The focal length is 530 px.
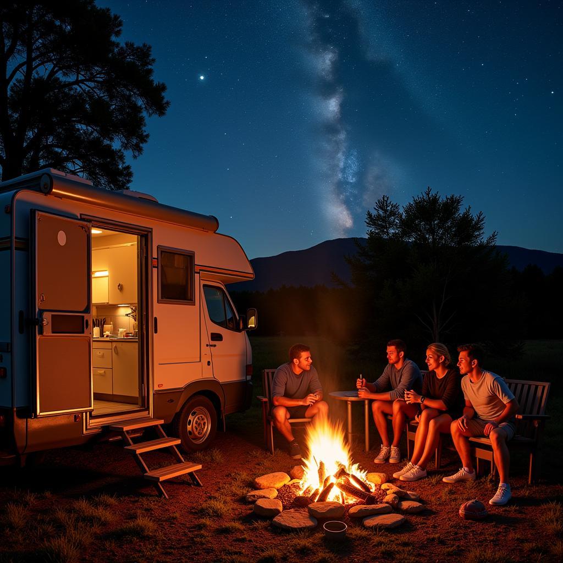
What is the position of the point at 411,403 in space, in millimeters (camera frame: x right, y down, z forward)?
(1495, 1406, 6086)

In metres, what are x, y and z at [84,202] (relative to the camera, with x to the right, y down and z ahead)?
(-1.96, -0.79, 5.29)

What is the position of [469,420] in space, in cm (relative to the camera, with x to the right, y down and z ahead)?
(187, 138, 527)

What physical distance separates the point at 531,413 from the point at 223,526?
11.0 feet

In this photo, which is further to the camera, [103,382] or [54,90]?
[54,90]

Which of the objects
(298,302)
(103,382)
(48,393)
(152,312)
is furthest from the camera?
(298,302)

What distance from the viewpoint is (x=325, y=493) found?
4.68 metres

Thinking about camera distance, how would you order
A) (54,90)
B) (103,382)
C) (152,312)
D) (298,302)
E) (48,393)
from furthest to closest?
(298,302), (54,90), (103,382), (152,312), (48,393)

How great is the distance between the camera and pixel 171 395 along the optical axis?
20.1 ft

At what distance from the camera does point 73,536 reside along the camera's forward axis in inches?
155

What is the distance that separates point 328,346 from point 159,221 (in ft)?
76.3

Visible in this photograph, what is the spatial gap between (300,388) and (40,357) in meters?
3.17

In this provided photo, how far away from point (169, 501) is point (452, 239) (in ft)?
49.1

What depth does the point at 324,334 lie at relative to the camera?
65.8 feet

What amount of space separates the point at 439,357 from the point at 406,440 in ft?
8.01

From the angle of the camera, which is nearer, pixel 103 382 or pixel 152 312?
pixel 152 312

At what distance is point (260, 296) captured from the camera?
51.8 meters

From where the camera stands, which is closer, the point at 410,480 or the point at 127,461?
the point at 410,480

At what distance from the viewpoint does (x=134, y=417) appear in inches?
227

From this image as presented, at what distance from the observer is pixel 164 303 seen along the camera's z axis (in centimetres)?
620

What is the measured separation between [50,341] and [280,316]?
43843mm

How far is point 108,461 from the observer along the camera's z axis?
6547mm

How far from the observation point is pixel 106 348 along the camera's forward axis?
23.6ft
